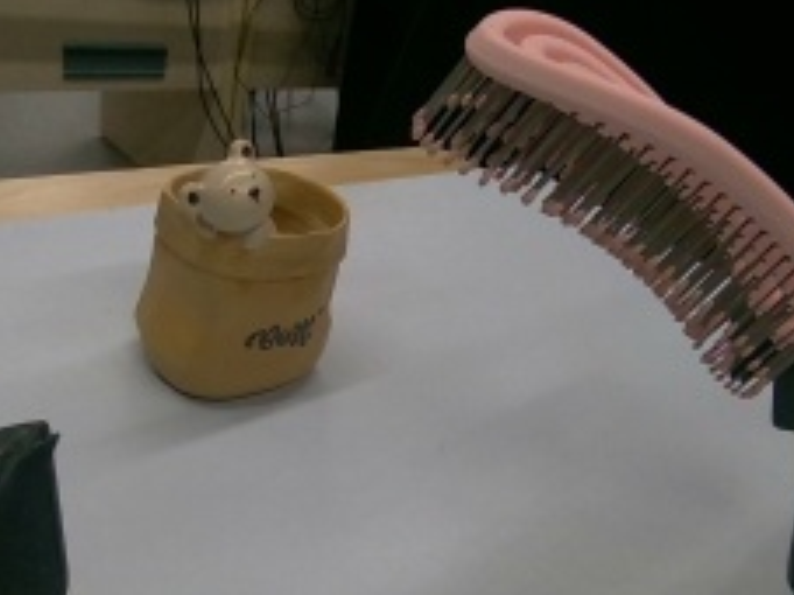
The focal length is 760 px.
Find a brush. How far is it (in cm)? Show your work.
Position in the image: (638, 176)
Edge pixels: (605, 250), (703, 127)
Span in the image = sqrt((703 - 605)^2 + (250 - 127)^2) = 157 px
Real span: about 3.2 cm
Depth = focal length * real span / span in the image = 760 * 3.2 / 157 = 15.5 cm
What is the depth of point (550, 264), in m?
0.522
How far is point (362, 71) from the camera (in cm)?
168.2
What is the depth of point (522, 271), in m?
0.501
